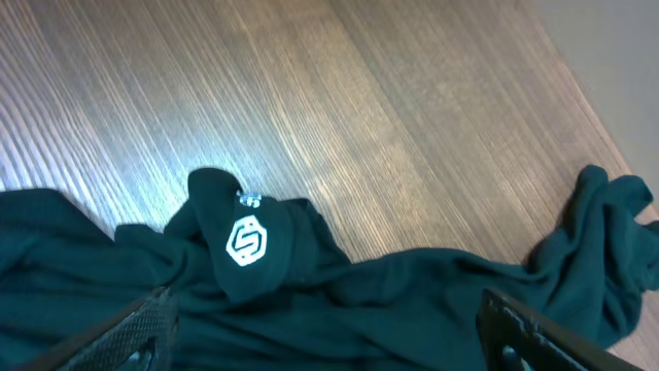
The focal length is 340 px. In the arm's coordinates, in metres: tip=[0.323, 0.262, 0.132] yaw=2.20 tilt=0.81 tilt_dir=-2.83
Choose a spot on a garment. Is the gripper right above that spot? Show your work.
Garment: at (286, 308)
Spot straight below the gripper: (263, 296)
Error right in the picture ≈ 0.016 m
Error up in the picture ≈ -0.008 m
Picture right, in the arm's axes = (cos(yaw), sin(yaw)) = (cos(2.20), sin(2.20)) = (-0.589, 0.808)
Picture up, in the arm's axes = (-sin(yaw), cos(yaw)) = (-0.808, -0.589)
Move = error right · picture right + error up · picture up = 0.016 · (-0.589, 0.808) + (-0.008) · (-0.808, -0.589) = (-0.003, 0.018) m
Goal = tip + move = (0.323, 0.262) + (-0.003, 0.018) = (0.320, 0.280) m
Length of the move = √((-0.003)² + 0.018²) = 0.018 m
Lined up (within 0.02 m)? 0.018 < 0.02, so yes
